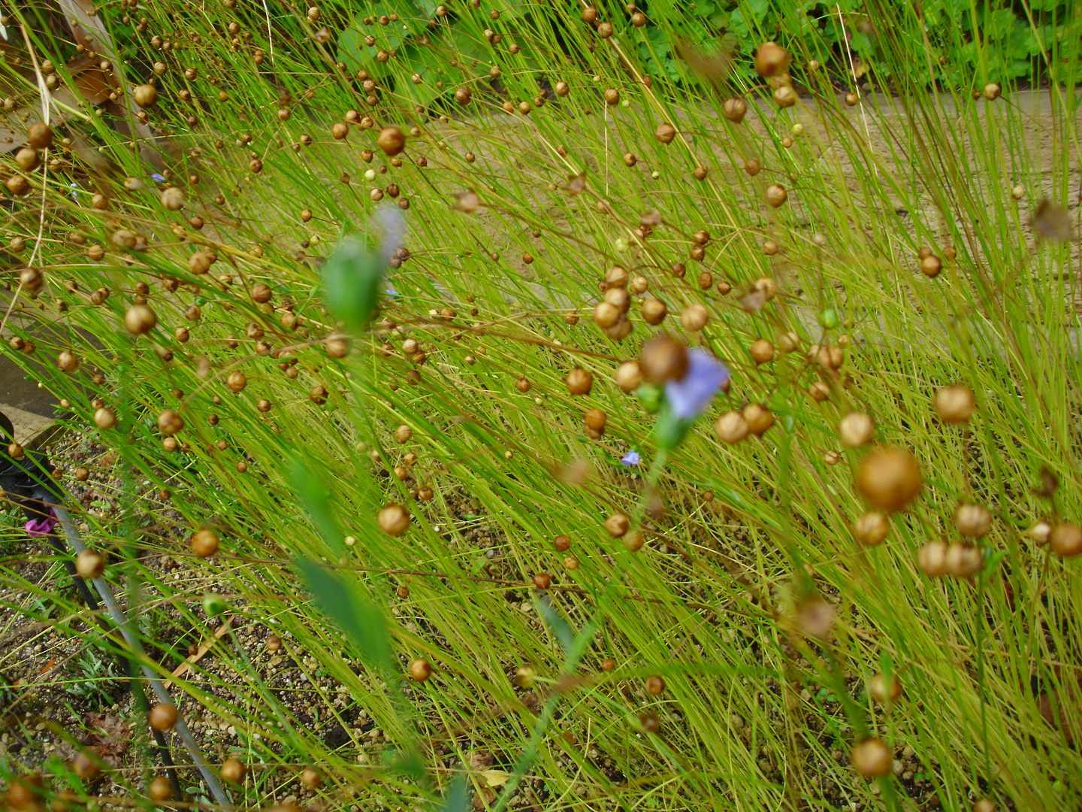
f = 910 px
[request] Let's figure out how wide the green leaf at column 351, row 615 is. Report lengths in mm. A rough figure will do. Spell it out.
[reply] Four millimetres.
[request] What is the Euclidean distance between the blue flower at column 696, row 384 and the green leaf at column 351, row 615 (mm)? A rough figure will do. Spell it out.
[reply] Fifty millimetres.
